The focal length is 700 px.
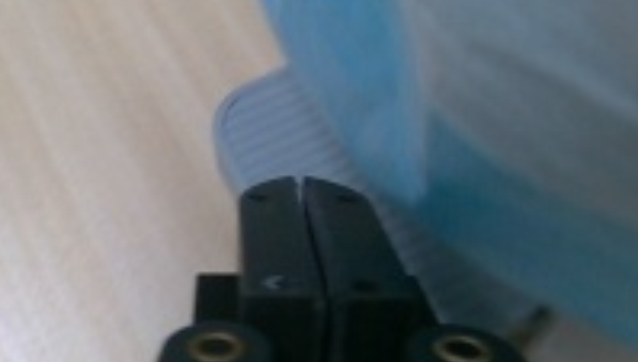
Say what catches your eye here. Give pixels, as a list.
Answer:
- blue plastic bag [575, 40]

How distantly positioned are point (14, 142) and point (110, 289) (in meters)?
0.051

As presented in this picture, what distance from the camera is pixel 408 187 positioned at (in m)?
0.136

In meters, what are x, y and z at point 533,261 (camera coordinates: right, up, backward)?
(0.038, -0.014, -0.131)

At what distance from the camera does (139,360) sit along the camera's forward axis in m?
0.144

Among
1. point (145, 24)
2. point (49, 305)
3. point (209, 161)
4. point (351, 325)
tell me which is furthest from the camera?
point (145, 24)

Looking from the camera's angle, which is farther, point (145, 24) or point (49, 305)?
point (145, 24)

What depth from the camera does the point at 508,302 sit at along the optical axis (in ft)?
0.464

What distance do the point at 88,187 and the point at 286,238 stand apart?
0.312 feet

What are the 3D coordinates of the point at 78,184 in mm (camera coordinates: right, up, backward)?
(-59, -1, -166)

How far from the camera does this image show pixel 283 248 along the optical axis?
8.3 cm

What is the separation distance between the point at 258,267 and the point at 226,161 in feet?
0.294

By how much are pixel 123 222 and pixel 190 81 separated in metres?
0.044

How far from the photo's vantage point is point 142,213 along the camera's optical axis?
0.531ft

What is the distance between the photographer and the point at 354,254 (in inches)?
3.29

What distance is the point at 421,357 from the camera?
0.226 feet

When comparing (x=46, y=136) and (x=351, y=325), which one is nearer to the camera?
(x=351, y=325)

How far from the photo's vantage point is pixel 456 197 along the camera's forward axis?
132mm
